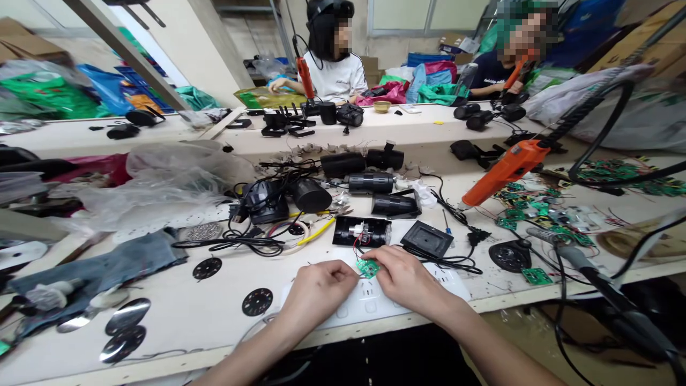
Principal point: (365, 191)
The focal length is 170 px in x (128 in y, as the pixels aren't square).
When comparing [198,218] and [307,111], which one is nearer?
[198,218]

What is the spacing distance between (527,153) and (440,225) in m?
0.249

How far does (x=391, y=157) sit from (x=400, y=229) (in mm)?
257

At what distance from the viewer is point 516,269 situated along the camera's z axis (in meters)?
0.317

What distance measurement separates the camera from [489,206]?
0.430 m

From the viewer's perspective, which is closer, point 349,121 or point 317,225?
point 317,225

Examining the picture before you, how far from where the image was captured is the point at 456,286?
0.899ft

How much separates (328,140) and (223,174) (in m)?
0.384

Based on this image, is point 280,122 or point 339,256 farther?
point 280,122

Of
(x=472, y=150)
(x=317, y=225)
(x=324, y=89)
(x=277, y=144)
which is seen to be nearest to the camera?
(x=317, y=225)

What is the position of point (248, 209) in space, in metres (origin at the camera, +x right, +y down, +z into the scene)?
(-0.224, 0.045, 0.326)

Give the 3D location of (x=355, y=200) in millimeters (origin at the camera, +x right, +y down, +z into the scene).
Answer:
(-25, 31, 437)

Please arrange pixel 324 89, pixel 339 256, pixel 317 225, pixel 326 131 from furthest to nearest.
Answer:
pixel 324 89 > pixel 326 131 > pixel 317 225 > pixel 339 256

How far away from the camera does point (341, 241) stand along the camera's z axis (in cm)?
33.0

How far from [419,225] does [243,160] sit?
0.519 meters

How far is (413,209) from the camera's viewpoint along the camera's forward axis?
0.395 meters

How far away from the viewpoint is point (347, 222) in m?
0.334

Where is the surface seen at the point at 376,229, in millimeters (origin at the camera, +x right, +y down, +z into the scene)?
(26, 111, 374)

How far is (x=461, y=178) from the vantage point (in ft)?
1.698

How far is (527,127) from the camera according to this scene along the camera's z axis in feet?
2.659

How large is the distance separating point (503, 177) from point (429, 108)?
3.227 ft

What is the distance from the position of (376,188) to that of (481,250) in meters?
0.278

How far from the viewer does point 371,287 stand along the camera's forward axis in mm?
271
